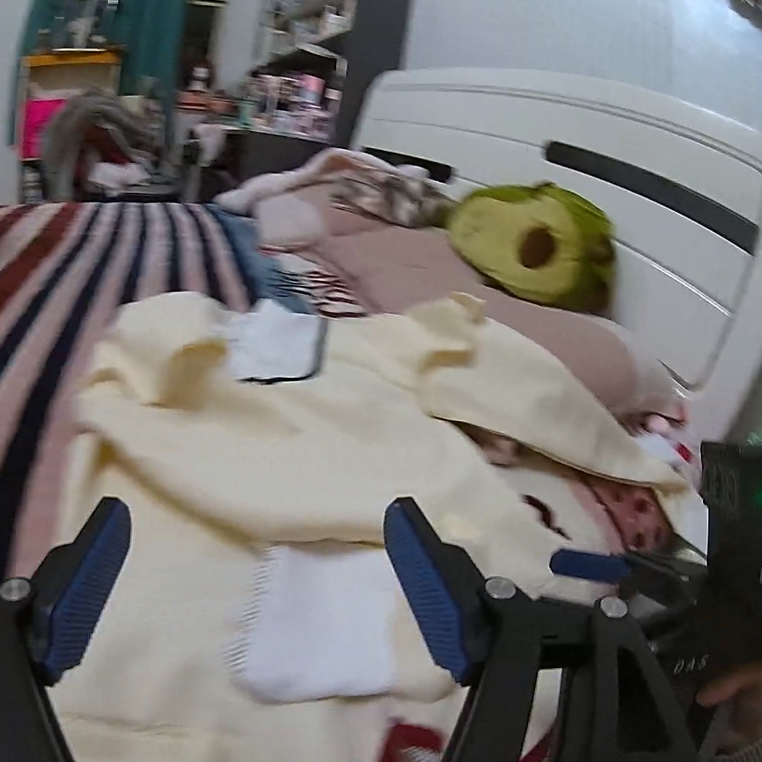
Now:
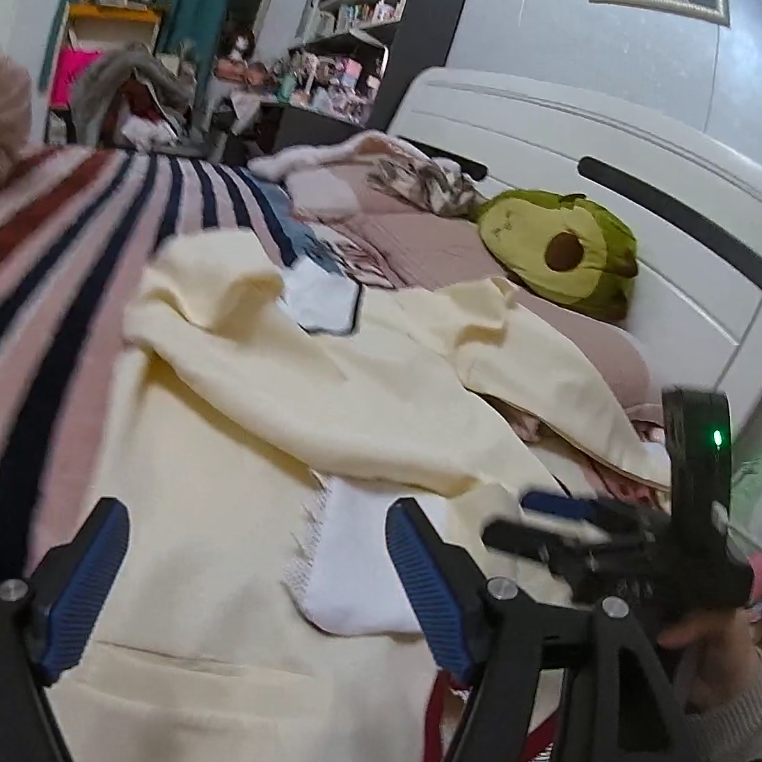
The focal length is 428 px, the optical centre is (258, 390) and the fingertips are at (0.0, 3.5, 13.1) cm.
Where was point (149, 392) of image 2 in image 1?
[102, 475]
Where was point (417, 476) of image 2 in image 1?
[366, 533]
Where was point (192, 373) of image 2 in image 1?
[136, 456]
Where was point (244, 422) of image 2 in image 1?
[187, 499]
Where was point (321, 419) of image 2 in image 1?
[265, 486]
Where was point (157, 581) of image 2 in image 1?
[111, 657]
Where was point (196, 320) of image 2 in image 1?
[143, 396]
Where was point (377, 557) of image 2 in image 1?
[324, 621]
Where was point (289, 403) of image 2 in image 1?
[232, 473]
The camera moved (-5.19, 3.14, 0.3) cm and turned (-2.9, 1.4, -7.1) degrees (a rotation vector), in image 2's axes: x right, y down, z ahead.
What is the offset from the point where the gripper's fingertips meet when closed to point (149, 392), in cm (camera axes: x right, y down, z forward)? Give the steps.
In image 1: (102, 475)
Lens distortion: too large to triangulate
Depth by eye ≈ 29.1 cm
Right of the camera ≈ -7.6 cm
Down from the camera ≈ 0.1 cm
Offset = (right, down, depth) − fingertips = (-7.6, 0.1, 29.1) − (0.0, 3.5, 13.1) = (-7.6, -3.4, 16.0) cm
Between the fingers? no
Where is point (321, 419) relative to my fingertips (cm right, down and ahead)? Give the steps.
In image 1: (265, 486)
Lens distortion: small
Without the rotation = (265, 486) rotated by (2.9, -1.4, 7.1) degrees = (244, 463)
Disparity in x = 244 − 321 = -77 px
Pixels from centre = 244 − 258 = -14 px
Depth = (focal length × move right − pixels from centre × move ahead) ÷ disparity = (428 × (-5.19) − (-14) × 0.3) ÷ (-77) = (-2221.32 − (-4.2)) ÷ (-77) = -2217.12 ÷ (-77) = 28.8 cm
Right of the camera = (x − centre x) × depth ÷ focal length = (321 − 258) × 28.8 ÷ 428 = 4.2 cm
Down from the camera = (y − centre y) × depth ÷ focal length = (419 − 390) × 28.8 ÷ 428 = 2.0 cm
Offset = (right, down, depth) − fingertips = (4.2, 2.0, 28.8) − (0.0, 3.5, 13.1) = (4.2, -1.5, 15.7) cm
Between the fingers? no
